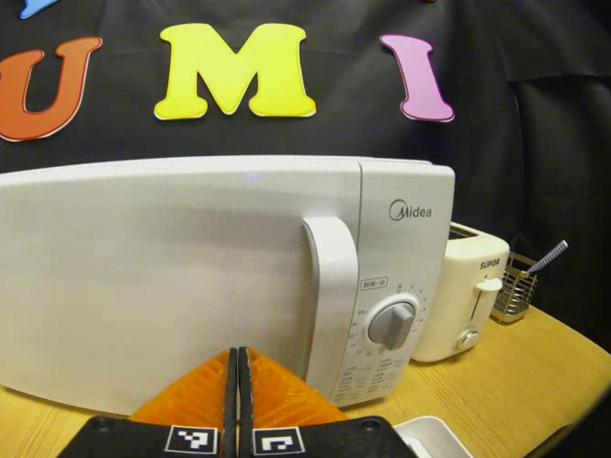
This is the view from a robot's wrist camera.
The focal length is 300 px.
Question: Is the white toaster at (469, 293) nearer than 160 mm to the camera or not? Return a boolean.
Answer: False

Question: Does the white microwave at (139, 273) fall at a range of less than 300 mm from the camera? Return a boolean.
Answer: True

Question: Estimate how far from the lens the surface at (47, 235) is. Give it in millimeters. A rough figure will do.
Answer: It's 108 mm away.

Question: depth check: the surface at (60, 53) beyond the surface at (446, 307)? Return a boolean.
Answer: True

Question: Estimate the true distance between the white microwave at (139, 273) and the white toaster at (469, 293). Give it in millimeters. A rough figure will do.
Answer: I'd say 286 mm.

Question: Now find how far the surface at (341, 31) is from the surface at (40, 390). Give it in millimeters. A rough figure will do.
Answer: Somewhere around 915 mm.

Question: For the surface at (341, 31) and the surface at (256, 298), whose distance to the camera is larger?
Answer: It's the surface at (341, 31).

